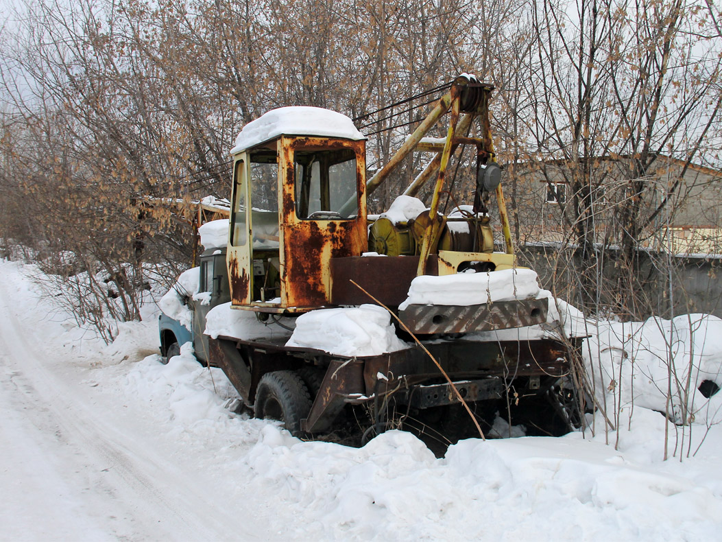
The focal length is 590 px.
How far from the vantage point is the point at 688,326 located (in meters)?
6.06

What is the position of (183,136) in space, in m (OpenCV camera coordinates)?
(-3.16, -2.39, 10.59)

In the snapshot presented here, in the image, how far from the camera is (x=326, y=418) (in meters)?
4.78

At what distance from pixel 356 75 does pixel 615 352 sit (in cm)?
713

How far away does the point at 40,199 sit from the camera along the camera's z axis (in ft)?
40.6

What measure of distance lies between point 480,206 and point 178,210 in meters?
6.46

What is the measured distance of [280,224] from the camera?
5.14 m

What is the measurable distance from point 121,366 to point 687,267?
30.3 ft

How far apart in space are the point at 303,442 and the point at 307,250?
163 cm

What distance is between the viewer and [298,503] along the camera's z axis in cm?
395

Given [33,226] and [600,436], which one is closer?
[600,436]

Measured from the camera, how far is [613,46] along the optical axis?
9297 millimetres

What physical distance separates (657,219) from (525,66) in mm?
3839

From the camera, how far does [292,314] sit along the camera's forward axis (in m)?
5.72

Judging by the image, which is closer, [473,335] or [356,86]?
[473,335]

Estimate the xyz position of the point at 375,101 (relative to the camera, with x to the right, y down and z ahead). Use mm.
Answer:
(276, -3206, 11130)

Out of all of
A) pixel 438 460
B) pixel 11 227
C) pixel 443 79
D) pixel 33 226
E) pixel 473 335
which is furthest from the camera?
pixel 11 227

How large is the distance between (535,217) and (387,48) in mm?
3928

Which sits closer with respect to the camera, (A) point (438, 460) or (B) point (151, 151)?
(A) point (438, 460)

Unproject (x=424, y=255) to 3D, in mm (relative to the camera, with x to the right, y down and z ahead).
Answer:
(500, -121, 4596)

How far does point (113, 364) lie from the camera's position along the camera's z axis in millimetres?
9584

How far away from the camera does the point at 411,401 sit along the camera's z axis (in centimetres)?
453

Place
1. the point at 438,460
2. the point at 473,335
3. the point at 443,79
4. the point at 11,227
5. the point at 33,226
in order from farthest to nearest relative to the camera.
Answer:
the point at 11,227 > the point at 33,226 > the point at 443,79 > the point at 473,335 > the point at 438,460
